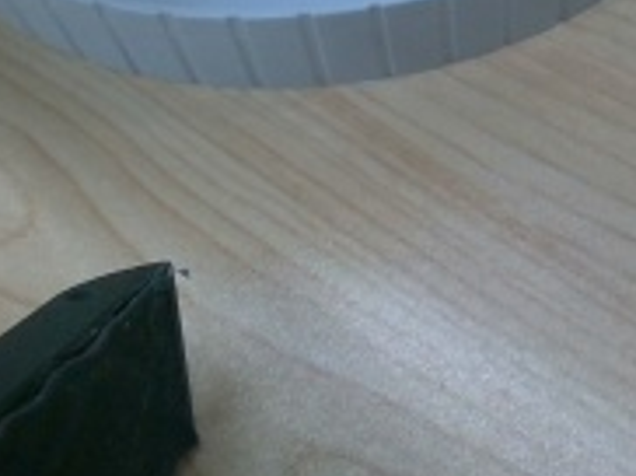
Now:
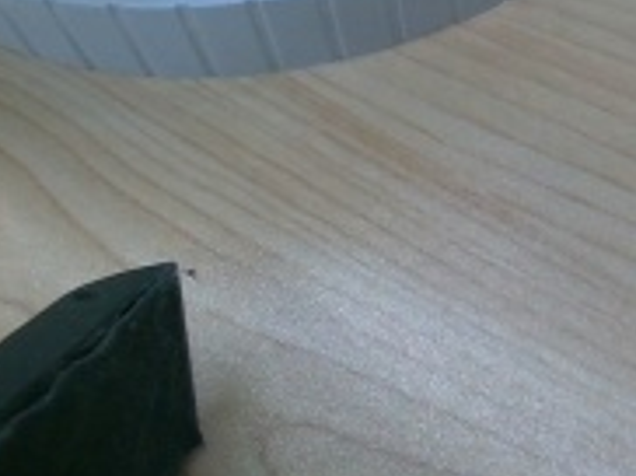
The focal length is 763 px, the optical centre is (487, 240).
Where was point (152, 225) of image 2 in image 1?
[190, 238]
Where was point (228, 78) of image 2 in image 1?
[274, 91]
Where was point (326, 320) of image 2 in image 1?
[363, 347]
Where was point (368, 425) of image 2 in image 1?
[402, 459]
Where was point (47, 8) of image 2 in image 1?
[97, 12]
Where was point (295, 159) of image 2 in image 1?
[338, 177]
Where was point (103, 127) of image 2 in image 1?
[146, 134]
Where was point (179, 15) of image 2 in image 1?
[230, 26]
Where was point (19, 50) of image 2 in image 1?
[66, 51]
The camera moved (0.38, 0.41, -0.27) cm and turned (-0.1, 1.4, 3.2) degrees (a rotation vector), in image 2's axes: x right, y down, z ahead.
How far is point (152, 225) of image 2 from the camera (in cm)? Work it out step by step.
Match in image 1: (190, 238)
Lens distortion: small
Without the rotation = (190, 238) rotated by (0.1, -1.4, -3.2) degrees = (169, 254)
Disparity in y = 254 - 225 = 29 px
Pixels from centre = 254 - 240 = 14 px
Depth = (focal length * move down - pixels from centre * move ahead) / disparity = (763 * 0.41 - 14 * (-0.27)) / 29 = (312.83 - (-3.78)) / 29 = 316.61 / 29 = 10.9 cm
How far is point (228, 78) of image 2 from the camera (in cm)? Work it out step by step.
Match in image 1: (274, 91)
Lens distortion: small
Without the rotation = (274, 91) rotated by (0.1, -1.4, -3.2) degrees = (246, 101)
Disparity in y = 101 - 78 = 23 px
Pixels from centre = 101 - 240 = -139 px
Depth = (focal length * move down - pixels from centre * move ahead) / disparity = (763 * 0.41 - (-139) * (-0.27)) / 23 = (312.83 - 37.53) / 23 = 275.3 / 23 = 12.0 cm
